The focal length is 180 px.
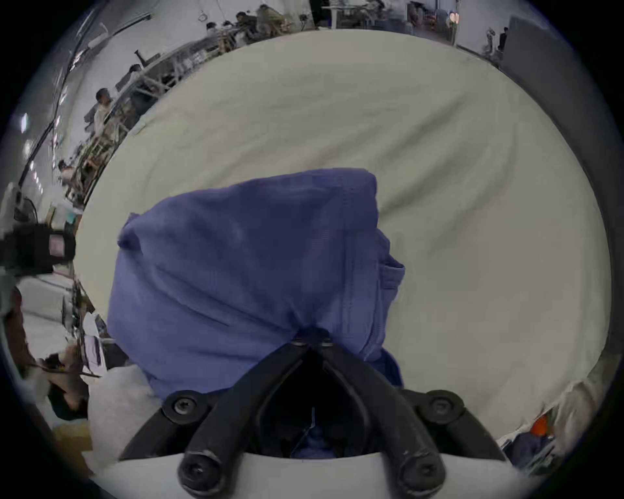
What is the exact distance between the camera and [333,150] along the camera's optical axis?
0.512ft

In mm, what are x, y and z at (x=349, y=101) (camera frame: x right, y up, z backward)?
(47, 186, -180)

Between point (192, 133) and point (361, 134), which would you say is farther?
point (192, 133)

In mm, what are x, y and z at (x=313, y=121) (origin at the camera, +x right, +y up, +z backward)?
(2, 142, -174)

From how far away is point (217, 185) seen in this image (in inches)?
6.71

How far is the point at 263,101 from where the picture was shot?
0.701 ft

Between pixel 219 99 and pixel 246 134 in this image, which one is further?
pixel 219 99

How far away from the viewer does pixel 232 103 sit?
235 mm

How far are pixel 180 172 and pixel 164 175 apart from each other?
47mm

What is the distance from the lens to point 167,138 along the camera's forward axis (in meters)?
0.255

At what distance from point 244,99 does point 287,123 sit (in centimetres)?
14.7

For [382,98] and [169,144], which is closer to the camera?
[382,98]

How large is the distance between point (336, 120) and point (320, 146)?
4.6cm

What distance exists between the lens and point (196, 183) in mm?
180

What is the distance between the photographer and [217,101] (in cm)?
25.6

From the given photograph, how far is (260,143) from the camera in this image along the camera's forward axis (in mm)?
178

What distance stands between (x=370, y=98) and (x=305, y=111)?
87 mm

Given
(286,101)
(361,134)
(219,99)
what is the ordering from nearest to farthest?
(361,134) → (286,101) → (219,99)

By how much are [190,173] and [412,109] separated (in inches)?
11.39

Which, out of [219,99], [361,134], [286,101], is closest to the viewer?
[361,134]

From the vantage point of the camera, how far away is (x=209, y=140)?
20.6cm

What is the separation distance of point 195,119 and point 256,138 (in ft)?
0.694

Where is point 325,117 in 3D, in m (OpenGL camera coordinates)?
(0.016, 0.149, -0.174)
